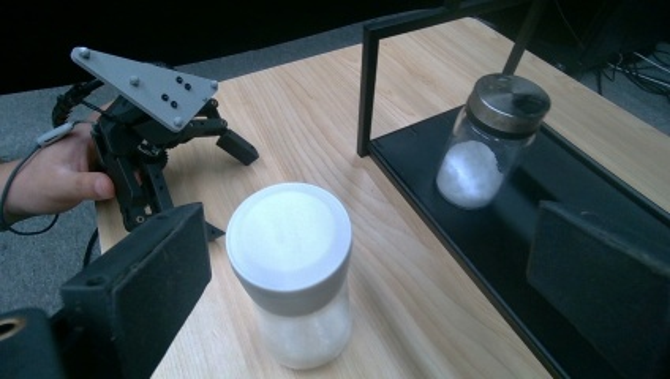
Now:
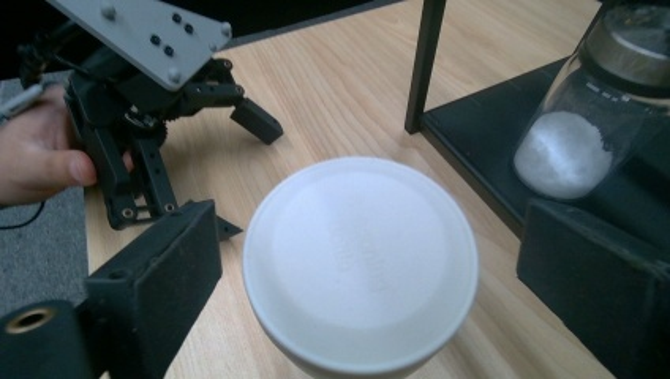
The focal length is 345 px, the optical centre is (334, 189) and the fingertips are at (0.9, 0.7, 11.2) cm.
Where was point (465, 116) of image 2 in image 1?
[403, 143]
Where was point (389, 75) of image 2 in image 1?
[348, 107]
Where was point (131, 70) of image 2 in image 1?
[147, 117]
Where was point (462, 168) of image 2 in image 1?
[398, 184]
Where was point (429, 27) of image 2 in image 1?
[367, 74]
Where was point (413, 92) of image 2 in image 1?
[360, 124]
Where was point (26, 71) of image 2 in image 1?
[58, 111]
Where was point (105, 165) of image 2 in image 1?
[123, 183]
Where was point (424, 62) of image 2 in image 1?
[366, 100]
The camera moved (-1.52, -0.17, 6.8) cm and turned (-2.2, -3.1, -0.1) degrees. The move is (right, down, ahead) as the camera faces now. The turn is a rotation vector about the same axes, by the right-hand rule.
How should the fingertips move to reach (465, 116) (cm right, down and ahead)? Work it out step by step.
Match in image 1: (403, 143)
Lens distortion: small
With the camera's turn undone = (403, 143) rotated by (2.2, 3.1, 0.1) degrees = (423, 129)
Parallax in x = 423 − 465 = -42 px
Pixels from centre = 423 − 334 = 89 px
Depth = (focal length × move right − pixels from centre × move ahead) ÷ parallax = (345 × (-1.52) − 89 × 6.8) ÷ (-42) = (-524.4 − 605.2) ÷ (-42) = -1129.6 ÷ (-42) = 26.9 cm
Right of the camera = (x − centre x) × depth ÷ focal length = (465 − 334) × 26.9 ÷ 345 = 10.2 cm
Down from the camera = (y − centre y) × depth ÷ focal length = (116 − 189) × 26.9 ÷ 345 = -5.7 cm
From the fingertips = (right, down, depth) − fingertips = (10.2, -5.7, 26.9) − (0.9, 0.7, 11.2) = (9.3, -6.4, 15.7) cm
Between the fingers? no
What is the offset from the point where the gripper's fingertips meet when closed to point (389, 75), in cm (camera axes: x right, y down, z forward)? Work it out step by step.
Match in image 1: (348, 107)
Lens distortion: small
With the camera's turn undone = (348, 107) rotated by (2.2, 3.1, 0.1) degrees = (367, 93)
Parallax in x = 367 − 389 = -22 px
Pixels from centre = 367 − 334 = 33 px
Depth = (focal length × move right − pixels from centre × move ahead) ÷ parallax = (345 × (-1.52) − 33 × 6.8) ÷ (-22) = (-524.4 − 224.4) ÷ (-22) = -748.8 ÷ (-22) = 34.0 cm
Right of the camera ≈ 5.4 cm
Down from the camera ≈ -11.4 cm
From the fingertips = (right, down, depth) − fingertips = (5.4, -11.4, 34.0) − (0.9, 0.7, 11.2) = (4.5, -12.1, 22.8) cm
Between the fingers? no
